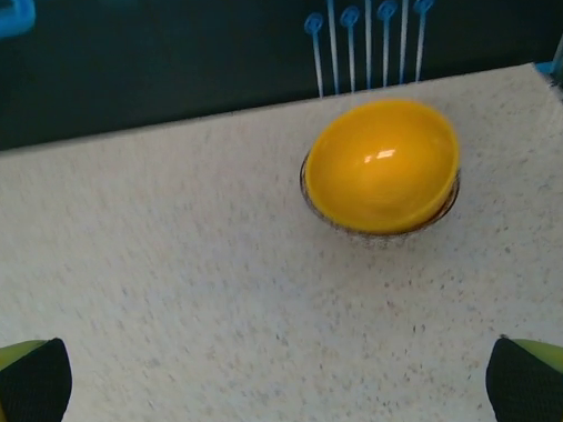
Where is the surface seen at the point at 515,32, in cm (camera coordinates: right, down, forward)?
(25.0, -19.0, 46.1)

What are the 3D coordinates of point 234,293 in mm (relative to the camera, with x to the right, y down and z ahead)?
(-38, 68, 358)

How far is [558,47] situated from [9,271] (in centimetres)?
61.7

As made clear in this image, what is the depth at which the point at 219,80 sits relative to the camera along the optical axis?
482mm

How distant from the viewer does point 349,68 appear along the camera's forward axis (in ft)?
1.58

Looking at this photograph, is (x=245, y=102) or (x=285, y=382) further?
(x=245, y=102)

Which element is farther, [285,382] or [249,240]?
[249,240]

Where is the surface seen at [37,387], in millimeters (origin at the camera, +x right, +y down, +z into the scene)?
(-47, 34, 82)

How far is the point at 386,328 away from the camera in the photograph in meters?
0.32

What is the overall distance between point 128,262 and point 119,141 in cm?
17.7

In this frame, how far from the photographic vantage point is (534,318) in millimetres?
308

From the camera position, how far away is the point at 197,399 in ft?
1.02

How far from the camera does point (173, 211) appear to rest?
423 millimetres

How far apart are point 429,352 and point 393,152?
15.2 centimetres

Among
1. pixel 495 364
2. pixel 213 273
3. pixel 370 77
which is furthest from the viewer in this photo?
pixel 370 77

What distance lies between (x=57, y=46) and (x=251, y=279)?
315 millimetres

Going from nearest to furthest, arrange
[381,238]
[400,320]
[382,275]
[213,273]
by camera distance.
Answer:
1. [381,238]
2. [400,320]
3. [382,275]
4. [213,273]

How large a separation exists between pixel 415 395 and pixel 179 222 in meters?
0.25

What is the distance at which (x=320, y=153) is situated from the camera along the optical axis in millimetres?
346

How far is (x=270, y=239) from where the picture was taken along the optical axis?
385 mm

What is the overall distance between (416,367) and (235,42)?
34.8cm

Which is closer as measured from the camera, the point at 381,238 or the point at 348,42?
the point at 381,238

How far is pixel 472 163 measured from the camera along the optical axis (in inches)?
15.81
